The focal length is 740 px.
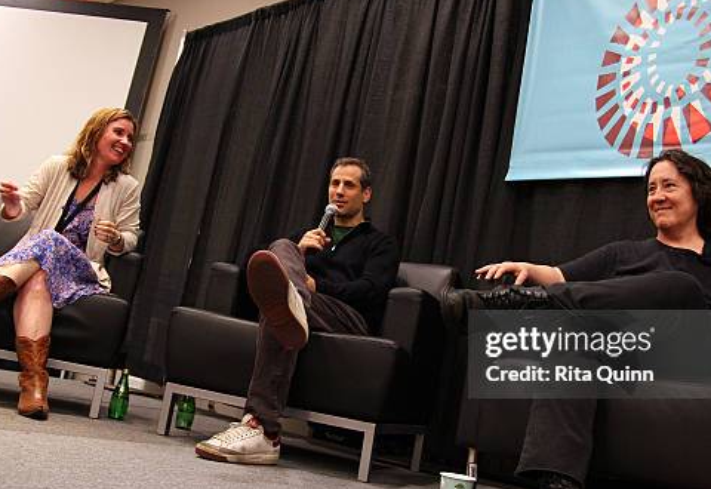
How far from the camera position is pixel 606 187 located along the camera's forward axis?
105 inches

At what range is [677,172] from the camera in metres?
2.19

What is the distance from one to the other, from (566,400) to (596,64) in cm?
164

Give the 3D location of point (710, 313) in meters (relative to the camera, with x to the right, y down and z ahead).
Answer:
(0.83, 0.16, 1.71)

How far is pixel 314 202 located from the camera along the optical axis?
3673mm

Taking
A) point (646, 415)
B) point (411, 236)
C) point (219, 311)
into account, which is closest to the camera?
point (646, 415)

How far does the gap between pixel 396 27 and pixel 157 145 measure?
2.04m

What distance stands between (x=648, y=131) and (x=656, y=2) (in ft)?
1.59

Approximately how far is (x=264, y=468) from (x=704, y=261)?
1.38m

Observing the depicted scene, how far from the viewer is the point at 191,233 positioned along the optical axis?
448cm

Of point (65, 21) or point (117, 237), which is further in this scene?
point (65, 21)

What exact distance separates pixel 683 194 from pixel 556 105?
82 centimetres

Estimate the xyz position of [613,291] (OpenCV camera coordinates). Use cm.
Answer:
(59, 11, 168)

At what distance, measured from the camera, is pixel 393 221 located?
3229mm

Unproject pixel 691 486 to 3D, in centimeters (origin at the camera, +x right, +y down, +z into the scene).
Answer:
(72, 52, 156)

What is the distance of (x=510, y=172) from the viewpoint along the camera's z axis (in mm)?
2918

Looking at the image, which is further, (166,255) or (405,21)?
(166,255)

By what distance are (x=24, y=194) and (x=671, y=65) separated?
241cm

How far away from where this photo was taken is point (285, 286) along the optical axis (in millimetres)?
2056

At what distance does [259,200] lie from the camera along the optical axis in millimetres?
4074

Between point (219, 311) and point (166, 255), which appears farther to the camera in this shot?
point (166, 255)

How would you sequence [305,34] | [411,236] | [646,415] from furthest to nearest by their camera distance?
[305,34], [411,236], [646,415]

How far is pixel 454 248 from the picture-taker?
3021 millimetres
